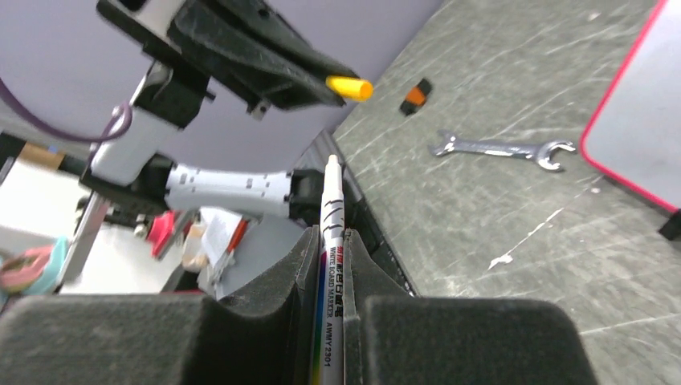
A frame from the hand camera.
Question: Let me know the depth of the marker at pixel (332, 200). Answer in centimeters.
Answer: approximately 15.1 centimeters

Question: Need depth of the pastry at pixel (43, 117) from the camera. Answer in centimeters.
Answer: no pastry in this image

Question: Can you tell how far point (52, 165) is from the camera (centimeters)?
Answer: approximately 286.0 centimeters

